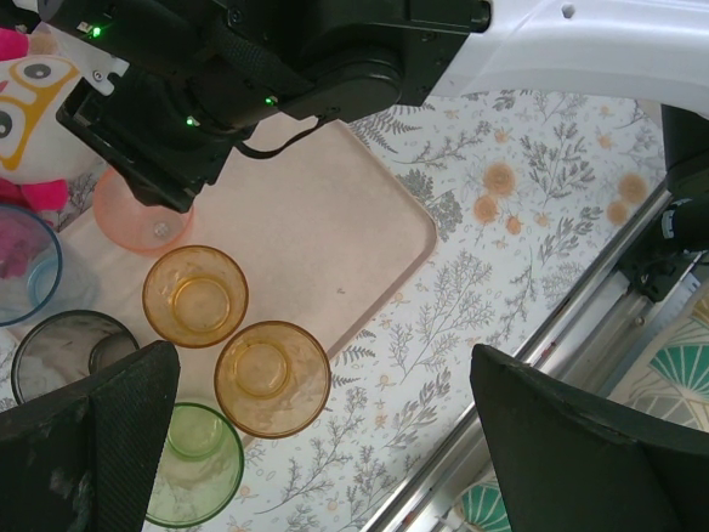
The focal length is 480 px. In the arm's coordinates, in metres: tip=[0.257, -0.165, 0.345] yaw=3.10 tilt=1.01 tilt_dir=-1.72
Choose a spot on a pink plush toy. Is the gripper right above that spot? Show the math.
Pink plush toy: at (7, 109)
Going straight down, the gripper lands at: (268, 353)
Offset right in the picture ≈ -0.219 m
Offset up in the picture ≈ 0.193 m
Picture right, in the arm's axes = (cos(yaw), sin(yaw)) = (cos(3.10), sin(3.10)) = (-0.999, 0.042)
Picture up, in the arm's axes = (-sin(yaw), cos(yaw)) = (-0.042, -0.999)
Move = offset right × picture right + offset up × picture up = -0.219 × (-0.999, 0.042) + 0.193 × (-0.042, -0.999) = (0.211, -0.202) m
Target = tip + move = (0.257, -0.165) + (0.211, -0.202) = (0.468, -0.367) m
Length of the move = √(0.211² + (-0.202)²) = 0.292 m
Lined up (within 0.02 m)? 0.292 ≥ 0.02, so no
